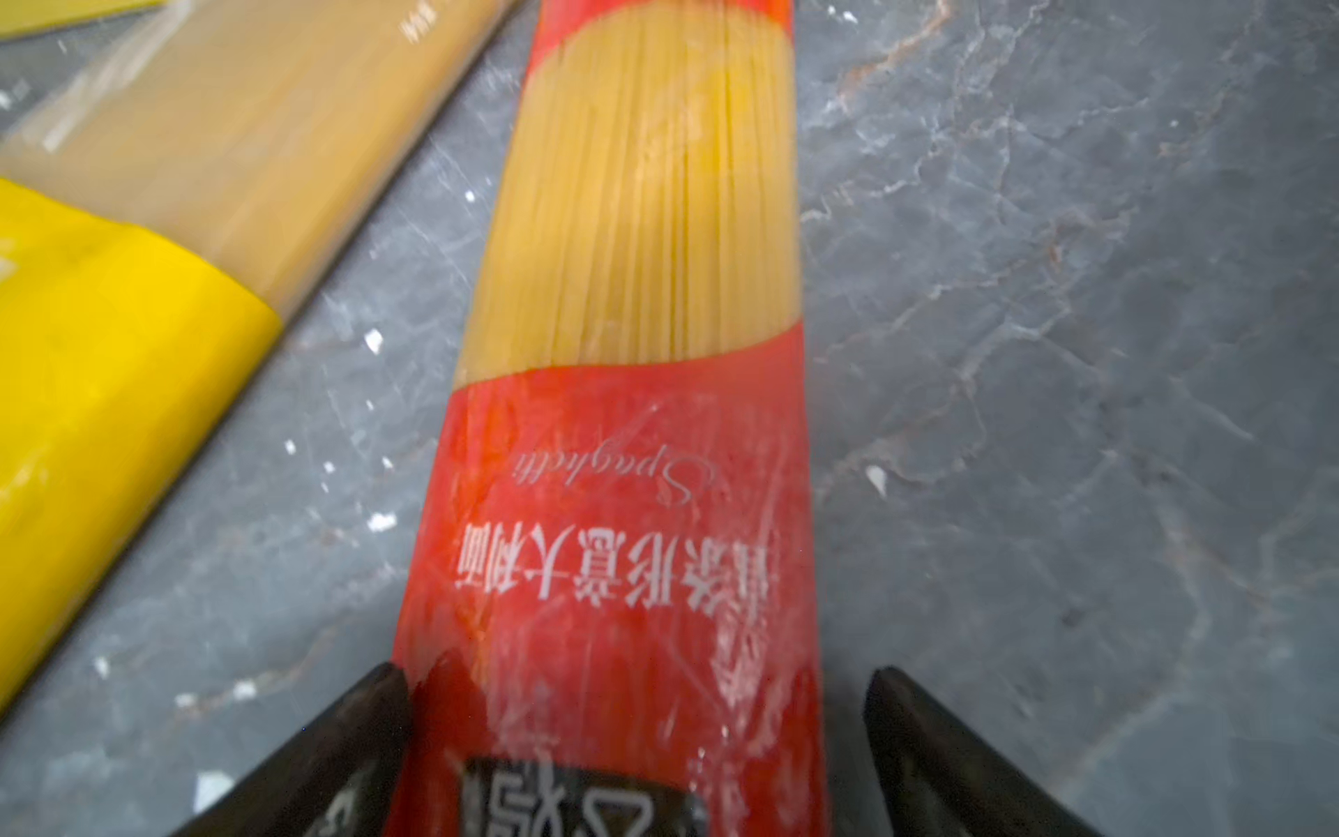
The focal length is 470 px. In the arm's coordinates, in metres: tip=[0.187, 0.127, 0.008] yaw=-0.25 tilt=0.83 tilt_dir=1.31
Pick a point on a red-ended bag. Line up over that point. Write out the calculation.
Red-ended bag: at (636, 434)
Spot straight below the gripper: (636, 685)
Error right in the picture ~ 0.000 m
Error up in the picture ~ 0.043 m
Picture right, in the arm's axes = (cos(yaw), sin(yaw)) = (cos(-0.25), sin(-0.25)) = (0.969, -0.247)
Picture up, in the arm's axes = (-sin(yaw), cos(yaw)) = (0.247, 0.969)
Move = error right * picture right + error up * picture up = 0.000 * (0.969, -0.247) + 0.043 * (0.247, 0.969) = (0.011, 0.042) m
New position = tip + move = (0.187, 0.127) + (0.011, 0.042) = (0.198, 0.169) m
Length of the move = sqrt(0.011**2 + 0.042**2) = 0.043 m
Lined up already (within 0.02 m)? 0.043 >= 0.02, so no
